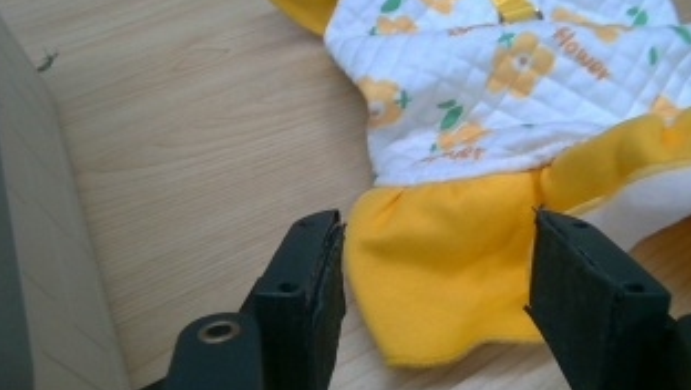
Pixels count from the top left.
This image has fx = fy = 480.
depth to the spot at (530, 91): 214 mm.
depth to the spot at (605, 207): 149 mm.
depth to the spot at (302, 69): 267 mm.
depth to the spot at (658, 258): 178 mm.
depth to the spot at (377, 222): 179 mm.
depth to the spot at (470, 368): 160 mm.
